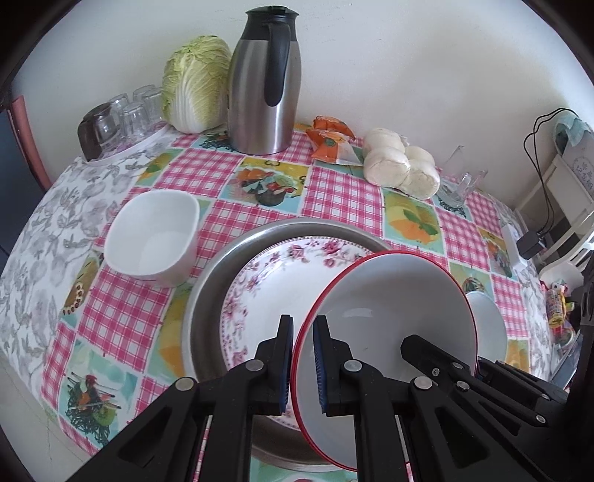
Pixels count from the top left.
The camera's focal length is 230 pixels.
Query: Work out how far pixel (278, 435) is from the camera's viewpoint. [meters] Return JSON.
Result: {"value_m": 0.133}
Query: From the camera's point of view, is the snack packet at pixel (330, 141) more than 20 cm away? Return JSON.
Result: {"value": true}
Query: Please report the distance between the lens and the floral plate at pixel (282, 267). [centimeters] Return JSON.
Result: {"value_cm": 22.4}
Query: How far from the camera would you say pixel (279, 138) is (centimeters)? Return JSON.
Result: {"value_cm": 36.5}
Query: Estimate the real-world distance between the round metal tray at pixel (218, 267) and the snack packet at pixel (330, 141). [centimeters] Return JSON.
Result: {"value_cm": 29.5}
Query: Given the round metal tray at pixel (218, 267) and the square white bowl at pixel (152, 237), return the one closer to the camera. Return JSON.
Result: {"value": "round metal tray"}
